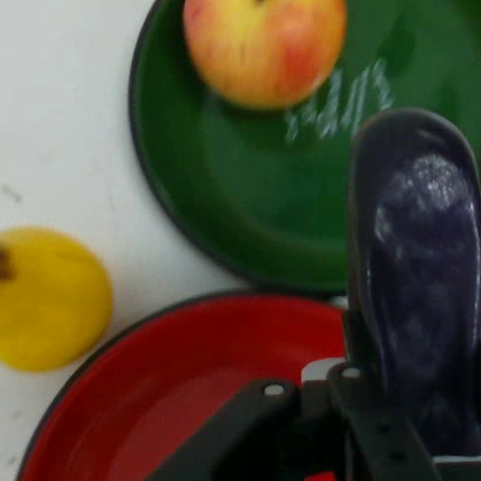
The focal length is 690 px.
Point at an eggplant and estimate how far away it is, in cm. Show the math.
Pixel: (420, 270)
Opposite edges: (417, 109), (417, 424)
Apparent size = 424 − 109 = 315 px
Real size ≈ 8.0 cm
Depth = focal length × real size ÷ apparent size = 690 × 8.0 ÷ 315 = 17.5 cm
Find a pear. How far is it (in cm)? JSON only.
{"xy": [28, 299], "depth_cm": 32.8}
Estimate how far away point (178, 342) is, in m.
0.369
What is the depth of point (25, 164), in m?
0.407
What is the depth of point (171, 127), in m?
0.393
